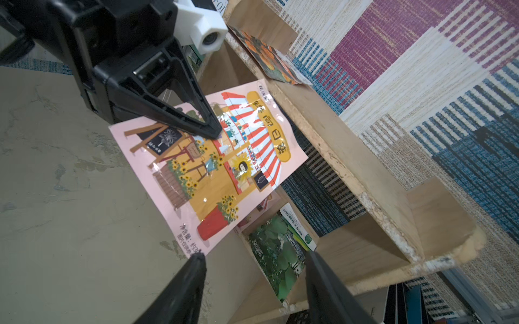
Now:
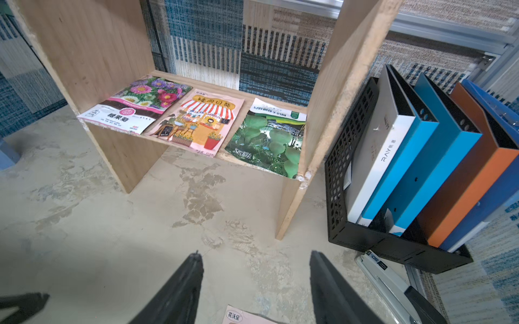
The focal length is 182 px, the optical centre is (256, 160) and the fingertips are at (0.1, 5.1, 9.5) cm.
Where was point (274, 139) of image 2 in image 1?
[284, 252]
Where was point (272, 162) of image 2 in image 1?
[273, 273]
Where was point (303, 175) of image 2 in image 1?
[289, 304]
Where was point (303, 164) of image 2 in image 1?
[293, 294]
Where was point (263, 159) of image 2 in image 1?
[268, 265]
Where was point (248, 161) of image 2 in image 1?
[257, 258]
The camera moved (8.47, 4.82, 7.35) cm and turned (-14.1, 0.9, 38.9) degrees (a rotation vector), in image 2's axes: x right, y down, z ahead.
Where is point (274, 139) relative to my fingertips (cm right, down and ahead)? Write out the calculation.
Match in image 1: (284, 252)
Lens distortion: small, but non-square pixels can throw off triangulation
Depth by eye ≈ 32.0 cm
Right of the camera ≈ 3.2 cm
Down from the camera ≈ -3.5 cm
From the fingertips = (right, down, depth) − fingertips = (3.2, -3.5, 32.0) − (0.1, 5.1, 9.5) = (3.1, -8.6, 22.5) cm
Between the fingers? no
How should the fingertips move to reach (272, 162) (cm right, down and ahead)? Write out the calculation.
Match in image 1: (273, 273)
Lens distortion: small, but non-square pixels can throw off triangulation
Depth by eye ≈ 28.6 cm
Right of the camera = (x − centre x) × depth / focal length = (272 − 256) × 28.6 / 182 = 2.5 cm
Down from the camera = (y − centre y) × depth / focal length = (162 − 160) × 28.6 / 182 = 0.3 cm
From the fingertips = (right, down, depth) − fingertips = (2.5, 0.3, 28.6) − (0.1, 5.1, 9.5) = (2.4, -4.8, 19.1) cm
Between the fingers? no
